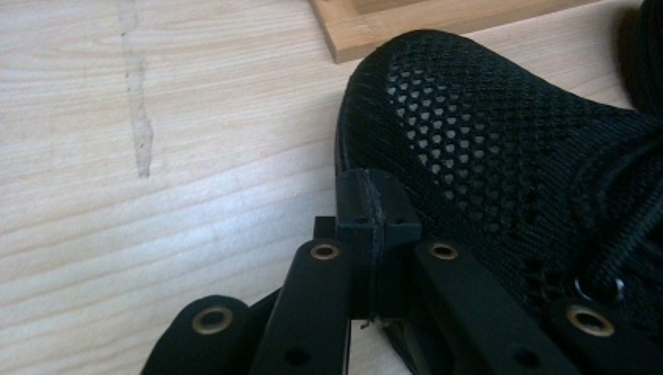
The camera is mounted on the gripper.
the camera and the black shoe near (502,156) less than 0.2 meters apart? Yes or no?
yes

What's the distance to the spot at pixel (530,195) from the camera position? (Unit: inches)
3.6

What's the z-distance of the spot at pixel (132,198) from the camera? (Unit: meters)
0.147

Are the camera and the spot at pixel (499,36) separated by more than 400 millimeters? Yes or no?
no

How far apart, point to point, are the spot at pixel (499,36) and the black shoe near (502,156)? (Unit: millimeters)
130

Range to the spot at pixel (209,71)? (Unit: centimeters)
17.7

